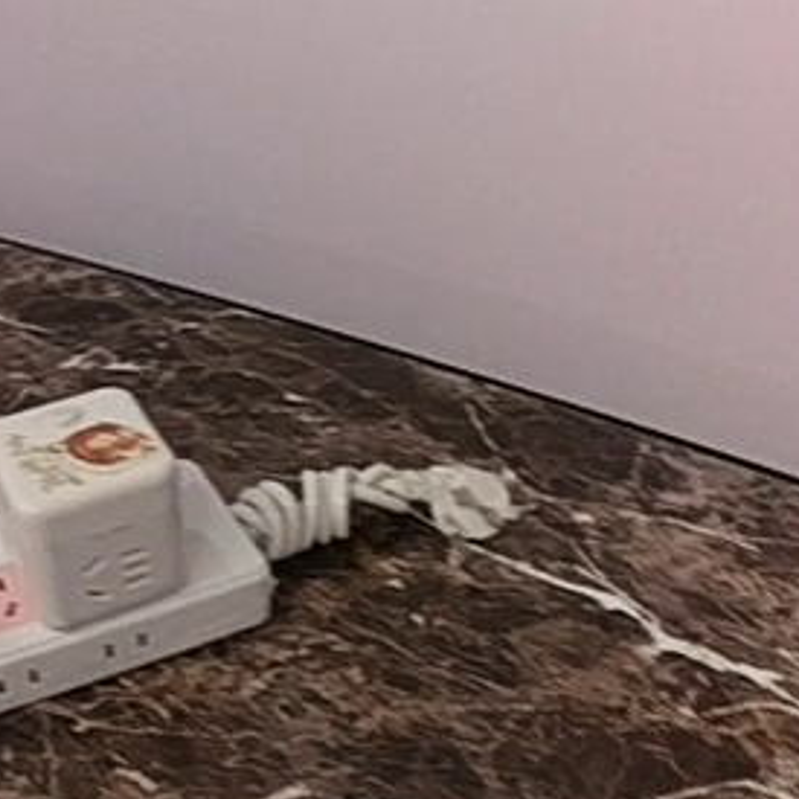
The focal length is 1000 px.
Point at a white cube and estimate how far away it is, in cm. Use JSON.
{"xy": [76, 472], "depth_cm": 31.1}
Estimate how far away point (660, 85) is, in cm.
44.4
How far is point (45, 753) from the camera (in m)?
0.328
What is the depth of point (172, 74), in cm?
55.5
